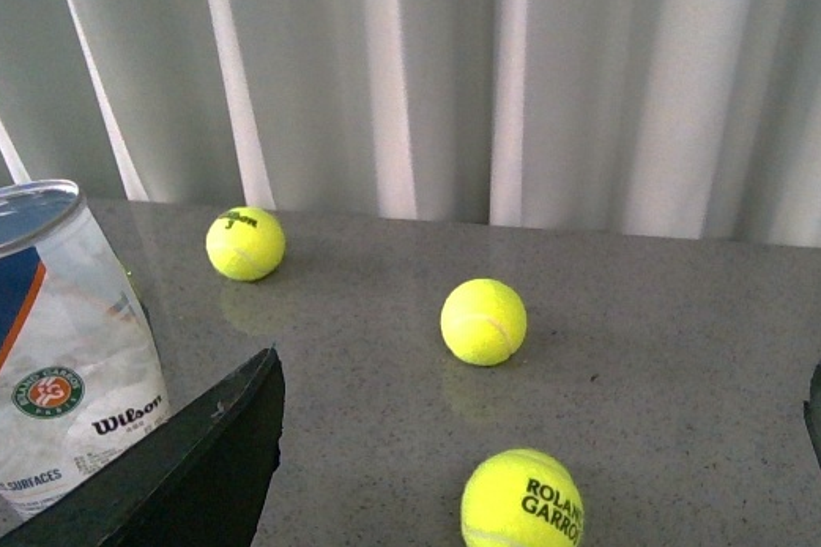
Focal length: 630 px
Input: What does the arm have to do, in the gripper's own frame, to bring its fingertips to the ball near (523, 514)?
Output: Right 1.2 centimeters, down 21.5 centimeters, forward 12.7 centimeters
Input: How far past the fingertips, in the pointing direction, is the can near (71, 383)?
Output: 13.1 centimeters
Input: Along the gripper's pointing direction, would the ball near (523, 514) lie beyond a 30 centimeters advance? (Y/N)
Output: N
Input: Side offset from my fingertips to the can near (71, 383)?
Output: Left 19.4 centimeters
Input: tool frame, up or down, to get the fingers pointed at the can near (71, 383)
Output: Down
